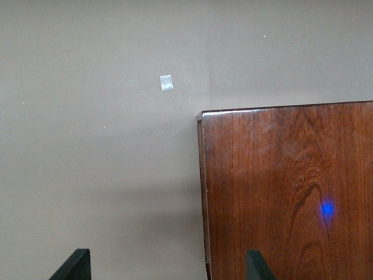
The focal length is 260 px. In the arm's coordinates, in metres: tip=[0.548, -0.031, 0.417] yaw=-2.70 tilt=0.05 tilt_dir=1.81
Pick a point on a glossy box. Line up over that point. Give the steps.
Glossy box: pixel (291, 201)
Where the gripper would land: (182, 157)
Offset right in the image: about 0.163 m
Offset up in the image: about -0.038 m
Image right, in the arm's axes = (cos(yaw), sin(yaw)) = (cos(-2.70), sin(-2.70)) = (-0.904, -0.427)
Image up, in the arm's axes = (-sin(yaw), cos(yaw)) = (0.427, -0.904)
Move = offset right * image right + offset up * image up = 0.163 * (-0.904, -0.427) + (-0.038) * (0.427, -0.904) = (-0.164, -0.035) m
Goal = tip + move = (0.548, -0.031) + (-0.164, -0.035) = (0.384, -0.066) m
Distance to move = sqrt((-0.164)^2 + (-0.035)^2) = 0.168 m
Lined up already (within 0.02 m)? 0.168 >= 0.02, so no
